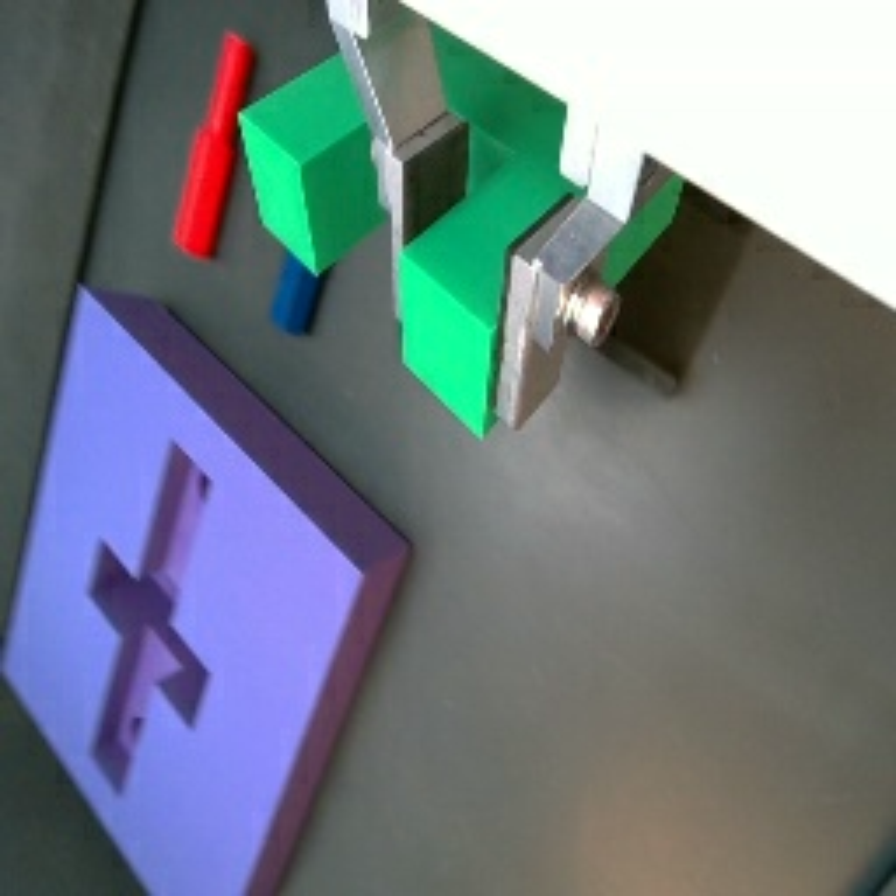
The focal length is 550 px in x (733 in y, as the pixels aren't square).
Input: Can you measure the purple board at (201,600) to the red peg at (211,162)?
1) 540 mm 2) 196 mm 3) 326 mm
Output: 2
